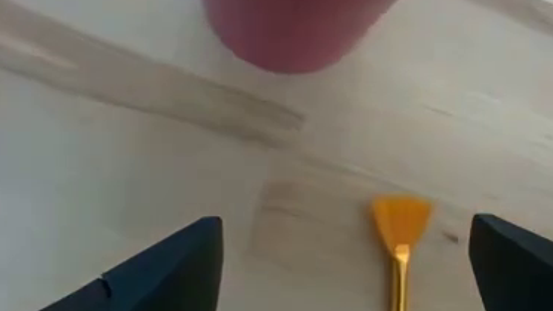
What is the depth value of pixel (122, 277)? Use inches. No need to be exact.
Roughly 3 in.
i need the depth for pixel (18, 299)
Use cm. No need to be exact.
Roughly 15 cm.
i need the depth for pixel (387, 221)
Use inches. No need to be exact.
Roughly 6 in.
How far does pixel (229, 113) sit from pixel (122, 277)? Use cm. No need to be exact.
Roughly 9 cm.
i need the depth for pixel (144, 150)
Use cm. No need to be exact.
Roughly 16 cm.
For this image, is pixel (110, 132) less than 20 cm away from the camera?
Yes.
